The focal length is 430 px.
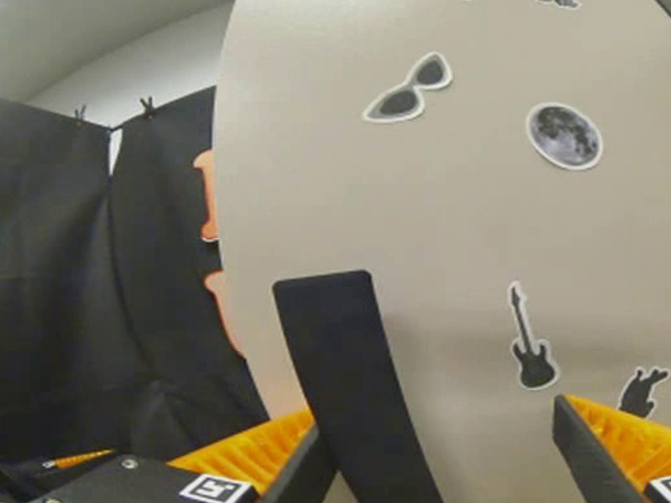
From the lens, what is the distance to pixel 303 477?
98 mm

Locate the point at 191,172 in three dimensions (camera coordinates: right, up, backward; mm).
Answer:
(-364, 213, -965)

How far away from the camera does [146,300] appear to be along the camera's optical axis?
34.83 inches

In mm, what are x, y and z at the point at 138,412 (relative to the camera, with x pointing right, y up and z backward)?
(-458, -385, -775)

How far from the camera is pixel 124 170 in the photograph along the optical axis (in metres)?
0.97

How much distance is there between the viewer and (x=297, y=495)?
0.298 ft

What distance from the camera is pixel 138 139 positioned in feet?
3.27

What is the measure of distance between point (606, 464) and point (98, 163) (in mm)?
1171

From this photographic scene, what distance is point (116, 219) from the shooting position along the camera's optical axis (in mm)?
923

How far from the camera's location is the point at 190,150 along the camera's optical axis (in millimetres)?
971

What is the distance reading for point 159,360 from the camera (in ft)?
2.77

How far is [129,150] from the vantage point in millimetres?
983

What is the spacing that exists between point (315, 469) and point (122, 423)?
0.90 m

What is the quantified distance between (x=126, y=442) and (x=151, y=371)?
0.21 metres

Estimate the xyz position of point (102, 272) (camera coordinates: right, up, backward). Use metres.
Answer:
(-0.557, -0.054, -0.860)
